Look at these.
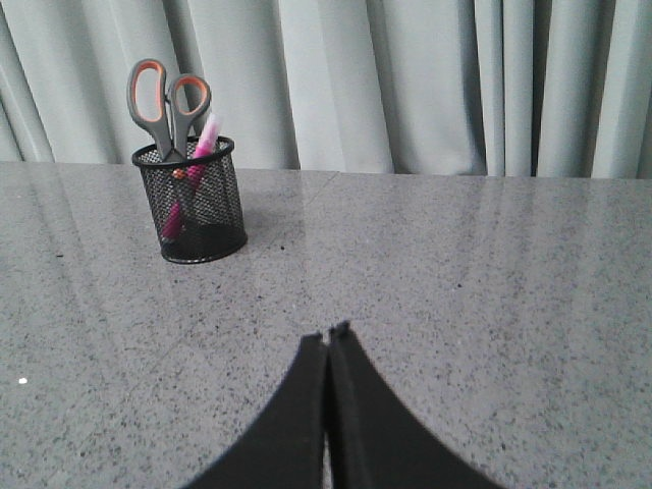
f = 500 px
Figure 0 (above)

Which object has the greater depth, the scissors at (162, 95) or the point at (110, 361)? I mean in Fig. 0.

scissors at (162, 95)

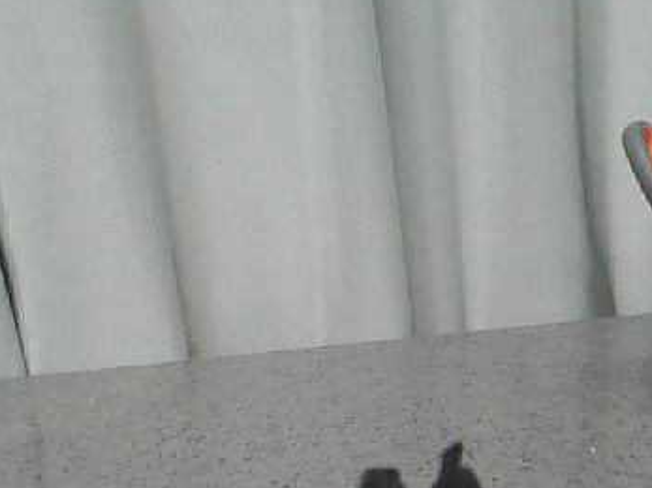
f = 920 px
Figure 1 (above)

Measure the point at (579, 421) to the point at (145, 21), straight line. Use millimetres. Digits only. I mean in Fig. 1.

382

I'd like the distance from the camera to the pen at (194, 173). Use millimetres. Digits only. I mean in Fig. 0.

423

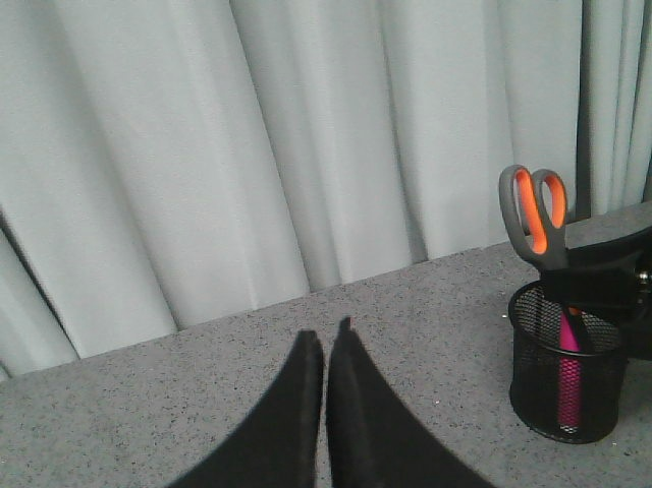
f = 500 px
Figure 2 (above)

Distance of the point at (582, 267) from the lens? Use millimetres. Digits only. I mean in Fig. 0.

397

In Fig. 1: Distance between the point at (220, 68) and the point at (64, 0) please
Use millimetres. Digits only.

107

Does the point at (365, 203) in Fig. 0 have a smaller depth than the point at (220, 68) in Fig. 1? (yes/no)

Yes.

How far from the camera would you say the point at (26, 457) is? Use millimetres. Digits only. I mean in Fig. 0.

269

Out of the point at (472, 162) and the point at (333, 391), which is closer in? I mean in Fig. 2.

point at (333, 391)

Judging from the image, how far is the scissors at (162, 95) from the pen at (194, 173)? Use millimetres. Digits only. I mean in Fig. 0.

107

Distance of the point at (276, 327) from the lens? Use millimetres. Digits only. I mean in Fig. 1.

679

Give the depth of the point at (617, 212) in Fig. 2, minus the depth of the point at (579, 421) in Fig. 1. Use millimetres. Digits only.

143

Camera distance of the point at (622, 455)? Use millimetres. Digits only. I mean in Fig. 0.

241

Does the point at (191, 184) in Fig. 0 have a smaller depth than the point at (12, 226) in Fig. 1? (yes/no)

Yes.

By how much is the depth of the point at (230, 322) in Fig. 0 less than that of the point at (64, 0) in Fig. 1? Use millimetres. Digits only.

228

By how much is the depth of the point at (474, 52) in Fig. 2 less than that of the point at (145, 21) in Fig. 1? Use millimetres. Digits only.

134

